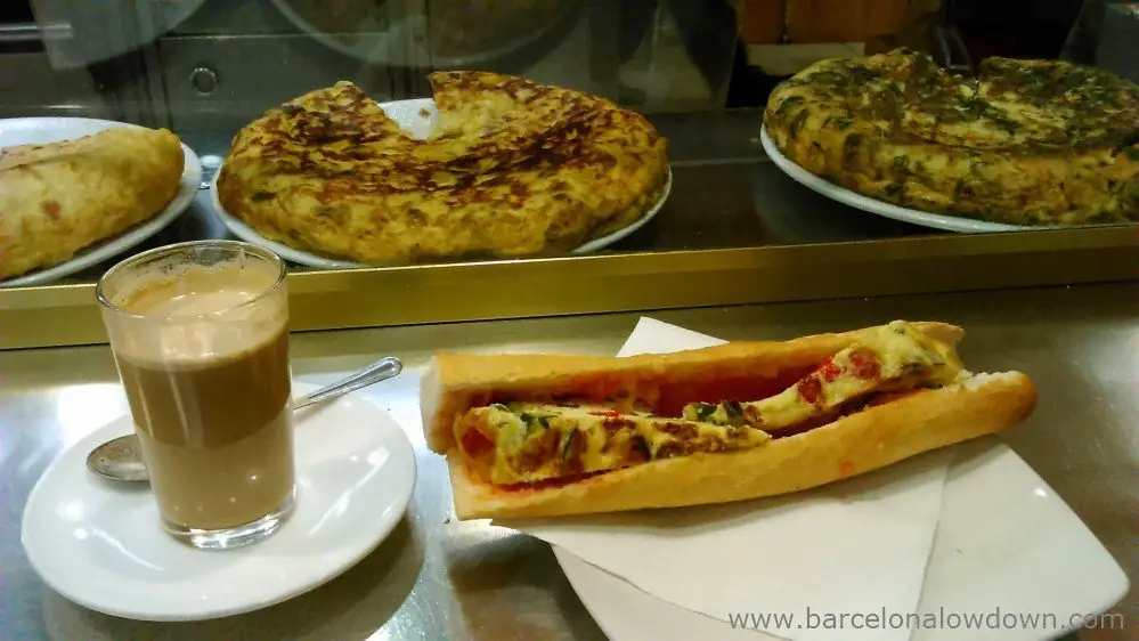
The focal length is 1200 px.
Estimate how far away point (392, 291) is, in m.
0.567
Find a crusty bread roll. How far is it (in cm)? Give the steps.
Pixel: (708, 469)
Endpoints: (425, 432), (1027, 414)
Size in pixels = sqrt((1027 - 425)^2 + (432 - 414)^2) = 602 px
Actual size ≈ 22.3 cm
Distance from the camera = focal length * actual size / size in pixels = 1200 * 22.3 / 602 = 44.5 cm
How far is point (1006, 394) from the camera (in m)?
0.469
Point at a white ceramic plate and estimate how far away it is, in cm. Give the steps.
Pixel: (960, 570)
Endpoints: (586, 607), (1097, 543)
Size in pixels = sqrt((1097 - 586)^2 + (607 - 543)^2) = 515 px
Actual size ≈ 18.0 cm
Distance from the camera = focal length * actual size / size in pixels = 1200 * 18.0 / 515 = 41.9 cm
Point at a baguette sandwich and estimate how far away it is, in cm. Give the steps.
Pixel: (704, 421)
Endpoints: (430, 444), (1032, 389)
Size in pixels = sqrt((1032 - 430)^2 + (444 - 389)^2) = 605 px
Actual size ≈ 22.4 cm
Distance from the camera = focal length * actual size / size in pixels = 1200 * 22.4 / 605 = 44.4 cm
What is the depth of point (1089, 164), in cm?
62.7
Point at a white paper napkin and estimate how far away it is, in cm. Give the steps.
Pixel: (773, 541)
Endpoints: (496, 524), (927, 554)
Size in pixels = sqrt((927 - 496)^2 + (554 - 524)^2) = 432 px
Actual size ≈ 15.3 cm
Distance from the camera = focal length * actual size / size in pixels = 1200 * 15.3 / 432 = 42.5 cm
